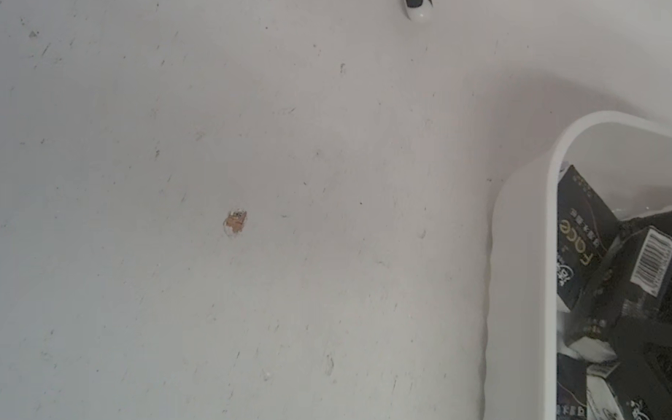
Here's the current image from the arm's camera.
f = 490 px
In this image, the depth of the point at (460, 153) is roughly 0.286 m.
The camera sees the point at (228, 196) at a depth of 0.238 m.
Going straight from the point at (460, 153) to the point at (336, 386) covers 0.138 m.
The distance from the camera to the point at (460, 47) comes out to 0.299 m.
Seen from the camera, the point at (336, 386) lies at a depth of 0.243 m.
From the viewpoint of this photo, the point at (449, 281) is 0.271 m away.
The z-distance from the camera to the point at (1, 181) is 0.208 m.
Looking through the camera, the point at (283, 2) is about 0.262 m away.
